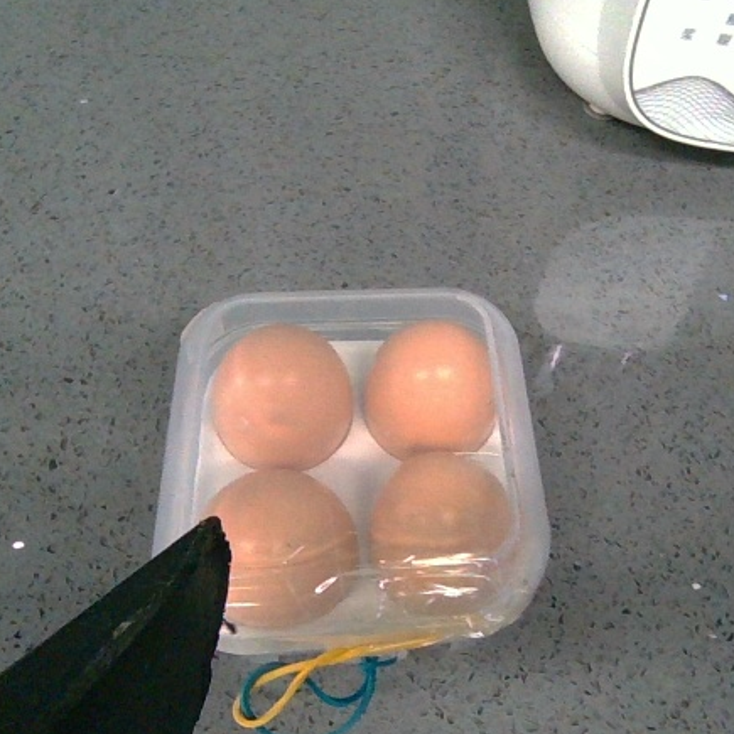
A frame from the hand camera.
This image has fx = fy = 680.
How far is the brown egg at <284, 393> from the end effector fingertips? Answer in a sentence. The brown egg at <284, 393> is located 9.7 cm from the end effector's fingertips.
